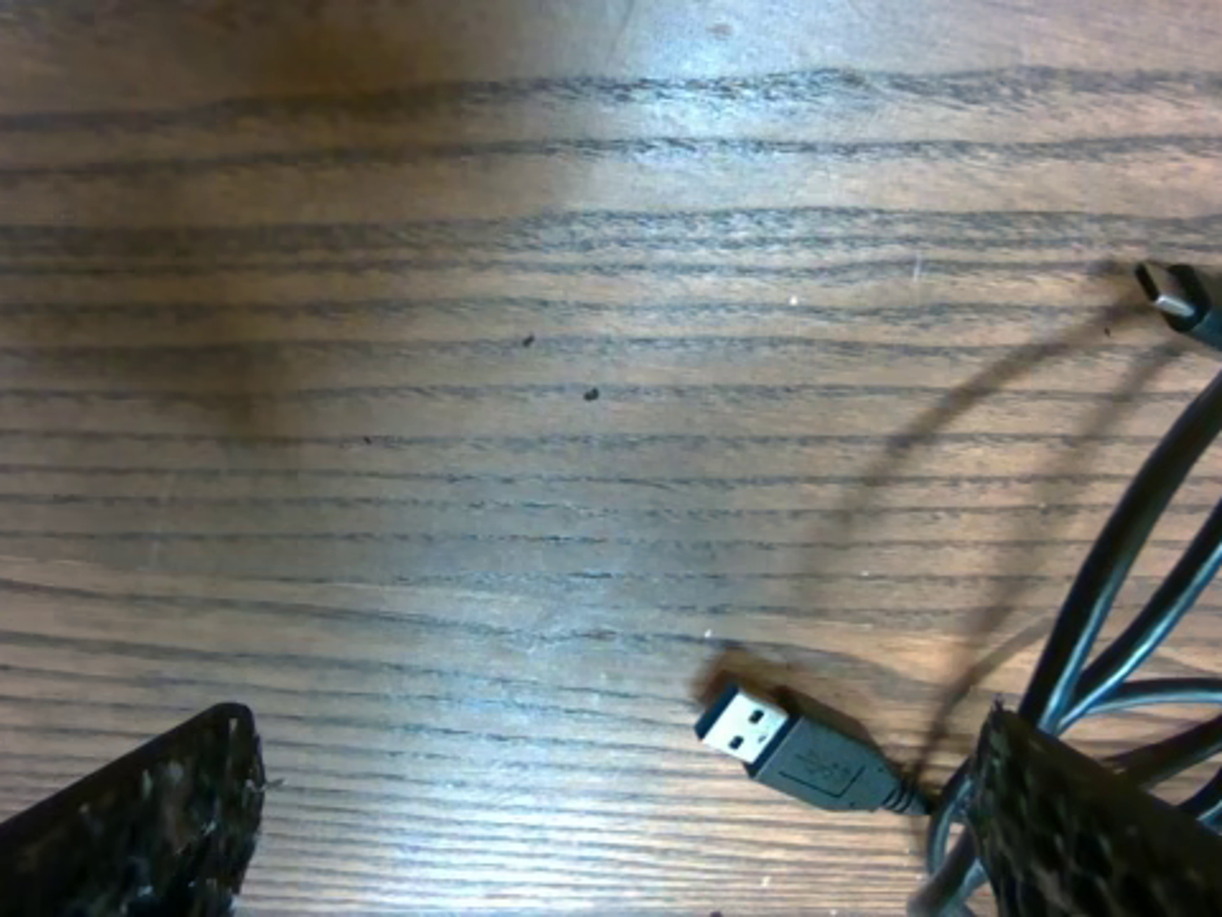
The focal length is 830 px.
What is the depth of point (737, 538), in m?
0.137
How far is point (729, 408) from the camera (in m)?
0.128
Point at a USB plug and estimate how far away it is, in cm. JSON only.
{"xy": [808, 752], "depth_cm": 14.9}
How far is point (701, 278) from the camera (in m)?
0.119
